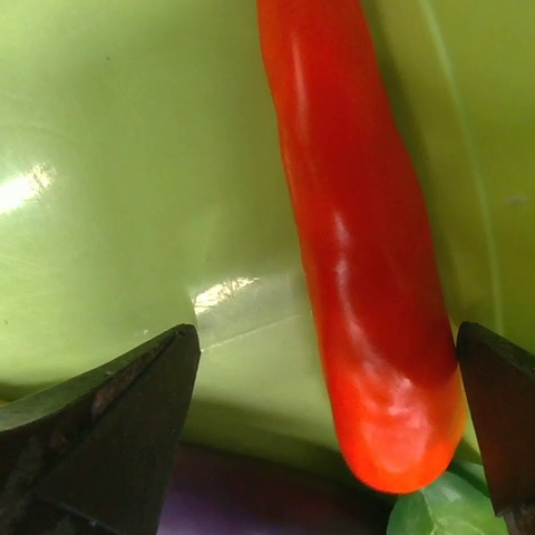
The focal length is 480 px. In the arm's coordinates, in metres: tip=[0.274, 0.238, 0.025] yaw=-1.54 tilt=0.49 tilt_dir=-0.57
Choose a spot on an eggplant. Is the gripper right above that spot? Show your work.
Eggplant: pixel (236, 495)
Going straight down, the gripper lands at: (326, 332)
Error right in the image ≈ -0.034 m
Error up in the image ≈ -0.057 m
Image right, in the arm's axes = (cos(yaw), sin(yaw)) = (cos(-1.54), sin(-1.54)) = (0.031, -1.000)
Image up, in the arm's axes = (-sin(yaw), cos(yaw)) = (1.000, 0.031)
Move = error right × image right + error up × image up = -0.034 × (0.031, -1.000) + (-0.057) × (1.000, 0.031) = (-0.058, 0.032) m
Target = tip + move = (0.274, 0.238) + (-0.058, 0.032) = (0.216, 0.270) m
Distance to move = √((-0.058)² + 0.032²) = 0.066 m
Lined up (within 0.02 m)? 0.066 ≥ 0.02, so no
